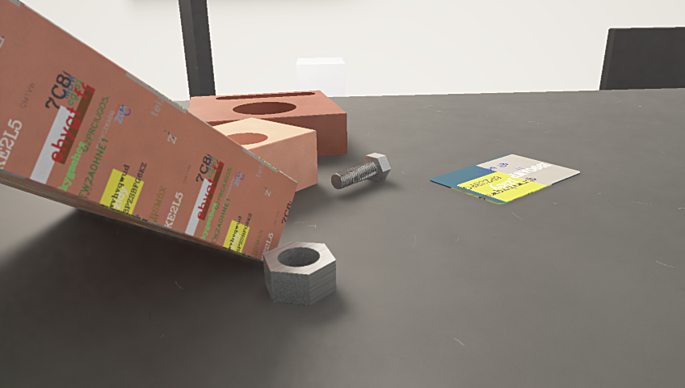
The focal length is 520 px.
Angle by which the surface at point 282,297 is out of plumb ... 0 degrees
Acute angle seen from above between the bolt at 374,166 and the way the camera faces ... 44 degrees
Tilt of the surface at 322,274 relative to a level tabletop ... 90 degrees
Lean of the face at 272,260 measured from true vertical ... 90 degrees
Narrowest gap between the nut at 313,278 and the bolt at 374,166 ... 90 mm
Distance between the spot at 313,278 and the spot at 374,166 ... 140 mm
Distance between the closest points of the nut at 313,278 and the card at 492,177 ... 119 mm
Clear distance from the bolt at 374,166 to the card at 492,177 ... 25 mm
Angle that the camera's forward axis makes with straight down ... 69 degrees
